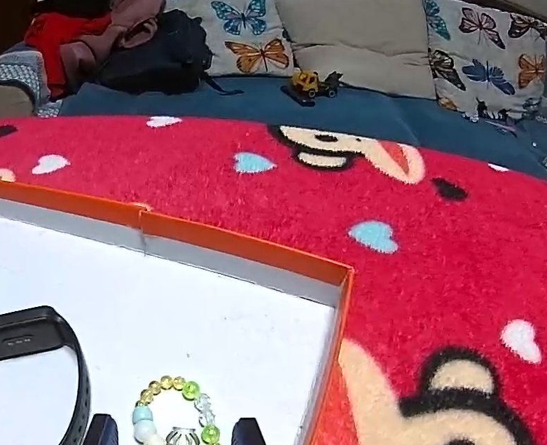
Looking through the camera, the surface at (415,361) is about 0.205 m away.
The depth of the surface at (146,85) is 1.285 m.
The range from the camera to the surface at (471,22) is 1.489 m.
Of the surface at (84,415) and the surface at (20,17), the one with the larger depth is the surface at (20,17).
Measured in 3D, the distance from the surface at (146,85) to the surface at (391,287) is 1.231 m.
Taking depth into account, the surface at (415,361) and the surface at (76,139) are 0.326 m apart.
The surface at (76,139) has a depth from the camera of 0.357 m.
In this image, the depth of the surface at (391,287) is roughly 0.244 m.
